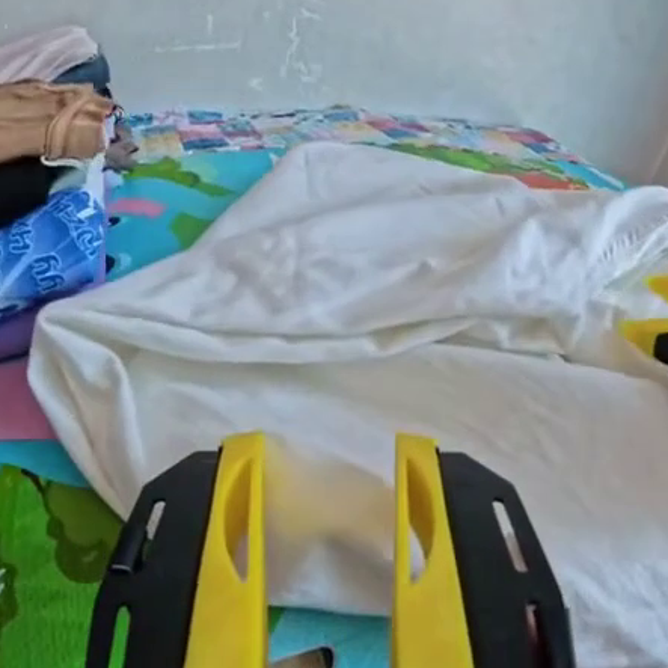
the spot at pixel (136, 229) depth estimate (cm):
50.1
direct distance the spot at pixel (525, 282)–the spot at pixel (432, 109) (cm):
102.5
the spot at pixel (35, 527) depth value (cm):
20.6
est. distance the spot at pixel (56, 511) to the spot at pixel (612, 293) (cm):
47.7
the spot at pixel (525, 282) z-depth (cm):
30.2
